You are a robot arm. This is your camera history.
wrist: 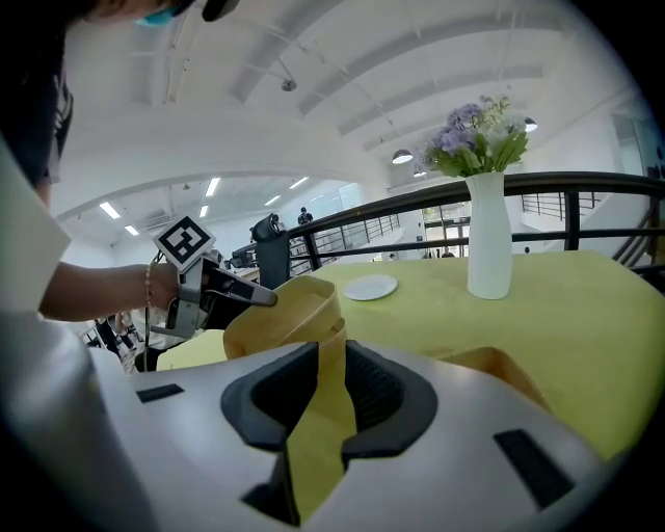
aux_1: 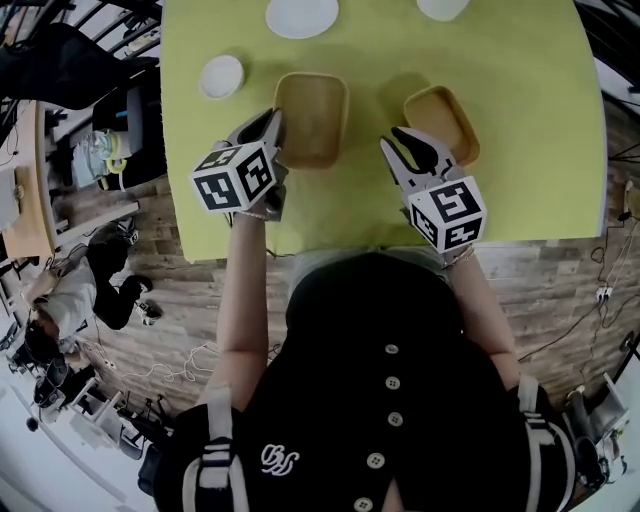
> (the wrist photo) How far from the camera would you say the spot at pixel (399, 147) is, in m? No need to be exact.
4.2 metres
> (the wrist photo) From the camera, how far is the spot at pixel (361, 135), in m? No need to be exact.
3.8 metres
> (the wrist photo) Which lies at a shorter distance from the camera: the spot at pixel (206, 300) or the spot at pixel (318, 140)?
the spot at pixel (206, 300)
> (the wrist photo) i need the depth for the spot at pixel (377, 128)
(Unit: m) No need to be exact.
3.5 metres
